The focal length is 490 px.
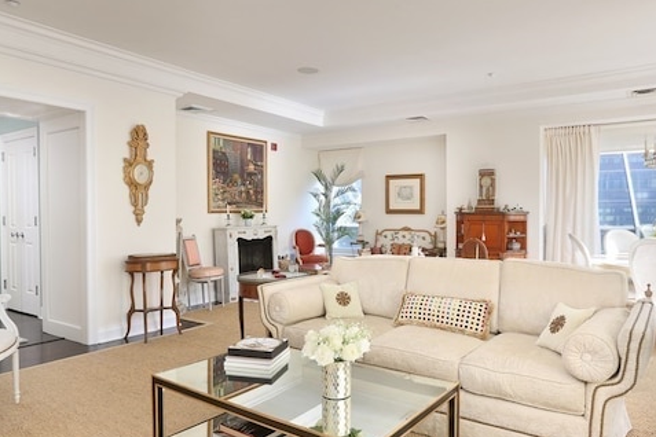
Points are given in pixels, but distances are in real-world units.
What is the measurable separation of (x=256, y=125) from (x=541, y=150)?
402 centimetres

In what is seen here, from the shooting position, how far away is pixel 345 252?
28.0 ft

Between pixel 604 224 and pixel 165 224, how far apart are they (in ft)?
18.1

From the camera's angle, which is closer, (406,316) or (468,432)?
(468,432)

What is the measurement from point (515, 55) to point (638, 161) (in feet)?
8.83

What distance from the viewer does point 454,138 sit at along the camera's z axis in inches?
278

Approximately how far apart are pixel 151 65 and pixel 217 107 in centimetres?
126

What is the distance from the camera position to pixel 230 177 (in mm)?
7139

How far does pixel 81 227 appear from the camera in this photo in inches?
185

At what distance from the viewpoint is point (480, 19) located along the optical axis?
403cm

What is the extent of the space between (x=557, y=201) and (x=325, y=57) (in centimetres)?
366

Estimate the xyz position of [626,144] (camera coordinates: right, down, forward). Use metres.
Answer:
(3.81, -0.93, 6.24)

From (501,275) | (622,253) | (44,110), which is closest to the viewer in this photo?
(501,275)

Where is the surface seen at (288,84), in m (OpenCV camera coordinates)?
(-0.47, -1.60, 5.98)

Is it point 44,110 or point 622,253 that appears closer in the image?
point 44,110

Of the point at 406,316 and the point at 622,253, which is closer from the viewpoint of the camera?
the point at 406,316

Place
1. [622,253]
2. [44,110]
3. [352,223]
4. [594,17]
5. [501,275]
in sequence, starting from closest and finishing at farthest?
[501,275]
[594,17]
[44,110]
[622,253]
[352,223]

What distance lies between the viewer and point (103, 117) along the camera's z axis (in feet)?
15.7

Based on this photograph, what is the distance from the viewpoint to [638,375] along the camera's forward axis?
7.07 ft

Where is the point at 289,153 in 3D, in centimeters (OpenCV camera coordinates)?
(-63, -107, 821)

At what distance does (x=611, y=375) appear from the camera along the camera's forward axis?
2140 mm

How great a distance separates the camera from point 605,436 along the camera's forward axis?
213 centimetres

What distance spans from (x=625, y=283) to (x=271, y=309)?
2.25 m
